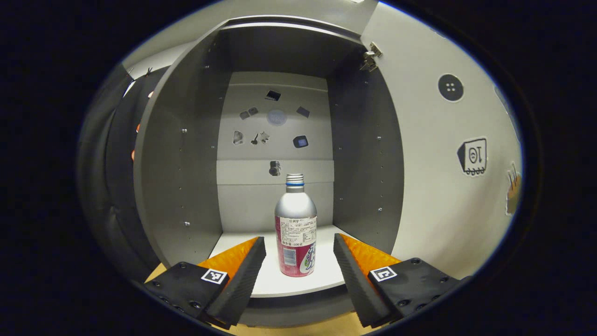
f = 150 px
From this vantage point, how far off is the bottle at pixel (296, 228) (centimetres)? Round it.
The camera is 18 cm from the bottle at pixel (296, 228).

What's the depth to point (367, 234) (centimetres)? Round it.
Depth: 27 cm.

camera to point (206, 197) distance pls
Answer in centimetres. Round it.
The camera is 28 cm from point (206, 197).

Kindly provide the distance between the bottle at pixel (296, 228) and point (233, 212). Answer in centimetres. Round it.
About 27 cm, straight-line.

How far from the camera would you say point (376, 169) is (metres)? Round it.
The depth is 0.27 m.

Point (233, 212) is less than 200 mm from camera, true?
nope

